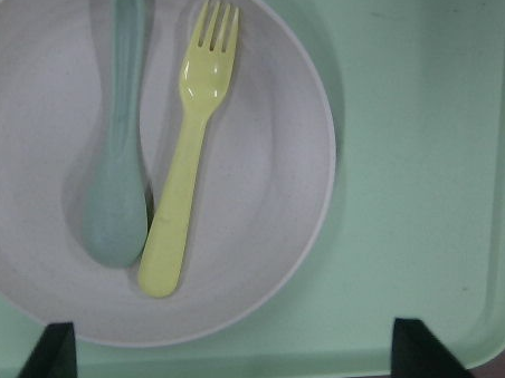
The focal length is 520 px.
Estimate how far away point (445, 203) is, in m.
0.29
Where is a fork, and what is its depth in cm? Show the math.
Location: (206, 70)
Opposite edges: (159, 296), (220, 1)
Span in pixels = √((220 − 159)² + (296 − 1)²) = 301 px
Real span ≈ 16.0 cm
Depth = focal length × real span ÷ span in pixels = 520 × 16.0 ÷ 301 = 27.6 cm
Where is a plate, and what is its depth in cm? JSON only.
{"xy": [17, 124], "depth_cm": 27.0}
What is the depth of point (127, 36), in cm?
25.7
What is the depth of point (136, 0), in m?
0.25
